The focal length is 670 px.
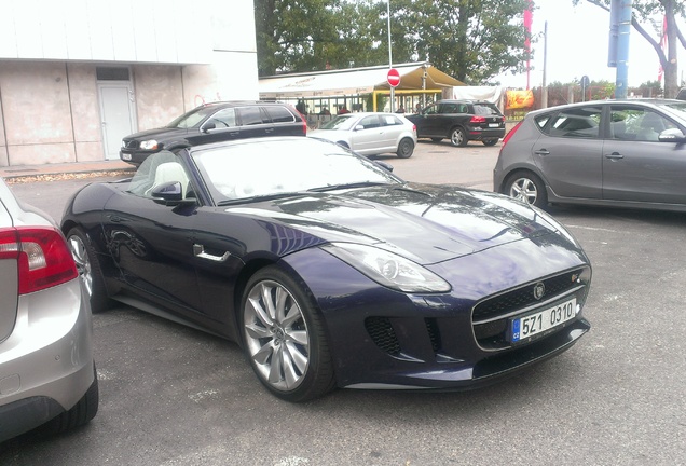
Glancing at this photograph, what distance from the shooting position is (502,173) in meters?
8.82

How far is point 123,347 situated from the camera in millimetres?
4332

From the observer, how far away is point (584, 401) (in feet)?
10.7

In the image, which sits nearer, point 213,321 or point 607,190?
point 213,321

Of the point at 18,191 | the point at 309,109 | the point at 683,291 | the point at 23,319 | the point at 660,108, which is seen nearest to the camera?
the point at 23,319

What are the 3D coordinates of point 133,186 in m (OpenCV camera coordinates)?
(-1.56, -0.35, 4.95)

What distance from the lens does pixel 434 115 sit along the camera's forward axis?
25.9 metres

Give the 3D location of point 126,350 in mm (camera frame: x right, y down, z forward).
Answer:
(-1389, 752, 4289)

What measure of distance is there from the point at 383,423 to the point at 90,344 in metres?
1.36

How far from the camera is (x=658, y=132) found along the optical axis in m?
7.55

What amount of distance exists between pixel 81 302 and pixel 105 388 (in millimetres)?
1063

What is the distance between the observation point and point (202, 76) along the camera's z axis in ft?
71.6

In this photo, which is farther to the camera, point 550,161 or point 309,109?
point 309,109

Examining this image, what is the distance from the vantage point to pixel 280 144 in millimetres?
4754

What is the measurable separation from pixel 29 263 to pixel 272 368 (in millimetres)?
1308

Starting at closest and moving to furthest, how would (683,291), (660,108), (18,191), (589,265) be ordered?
(589,265)
(683,291)
(660,108)
(18,191)

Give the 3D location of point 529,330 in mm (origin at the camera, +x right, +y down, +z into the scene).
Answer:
(883, 463, 3170)

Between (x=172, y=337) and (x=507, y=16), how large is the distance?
41.6 m

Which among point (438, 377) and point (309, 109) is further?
point (309, 109)

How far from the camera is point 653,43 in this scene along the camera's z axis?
30359 mm

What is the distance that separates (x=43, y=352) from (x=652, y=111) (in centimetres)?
718

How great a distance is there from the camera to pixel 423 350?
301cm

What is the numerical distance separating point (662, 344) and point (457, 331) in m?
1.75
